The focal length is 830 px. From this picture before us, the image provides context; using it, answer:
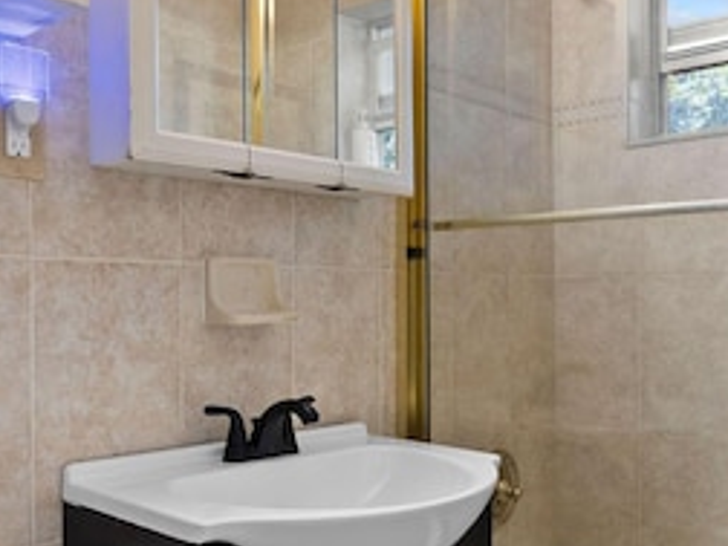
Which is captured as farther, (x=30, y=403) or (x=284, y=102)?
(x=284, y=102)

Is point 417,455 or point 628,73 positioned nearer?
point 417,455

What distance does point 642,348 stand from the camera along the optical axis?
5.97 feet

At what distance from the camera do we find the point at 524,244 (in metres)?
1.88

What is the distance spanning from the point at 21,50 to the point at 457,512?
894 millimetres

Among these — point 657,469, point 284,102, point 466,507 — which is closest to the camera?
point 466,507

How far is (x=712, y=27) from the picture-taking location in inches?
64.7

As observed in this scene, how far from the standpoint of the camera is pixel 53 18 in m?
1.12

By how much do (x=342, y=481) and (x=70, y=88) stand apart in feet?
2.56

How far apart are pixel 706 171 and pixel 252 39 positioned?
0.91m

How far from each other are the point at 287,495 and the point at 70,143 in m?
0.65

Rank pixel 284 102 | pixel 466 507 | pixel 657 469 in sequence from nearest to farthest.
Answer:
pixel 466 507
pixel 284 102
pixel 657 469

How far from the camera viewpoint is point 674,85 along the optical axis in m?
1.72

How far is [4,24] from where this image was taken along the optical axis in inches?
44.9

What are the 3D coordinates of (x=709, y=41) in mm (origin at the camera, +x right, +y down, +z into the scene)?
(678, -450, 1651)

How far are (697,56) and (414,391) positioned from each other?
0.91 m

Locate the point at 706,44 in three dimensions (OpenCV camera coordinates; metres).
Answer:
(0.68, -0.45, 1.66)

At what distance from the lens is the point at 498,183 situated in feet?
6.20

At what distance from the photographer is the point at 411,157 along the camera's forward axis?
5.68ft

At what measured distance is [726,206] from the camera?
1.57 metres

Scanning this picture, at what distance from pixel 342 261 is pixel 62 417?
2.22ft

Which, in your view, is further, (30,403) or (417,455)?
(417,455)

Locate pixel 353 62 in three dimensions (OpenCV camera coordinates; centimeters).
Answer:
(-2, -41, 163)
